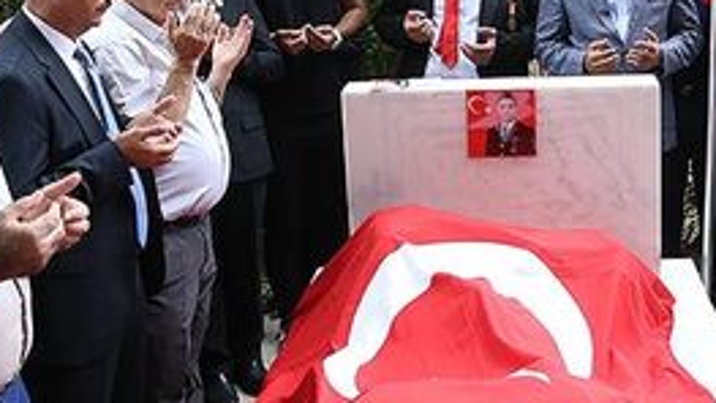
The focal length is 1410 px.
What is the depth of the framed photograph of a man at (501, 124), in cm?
484.4
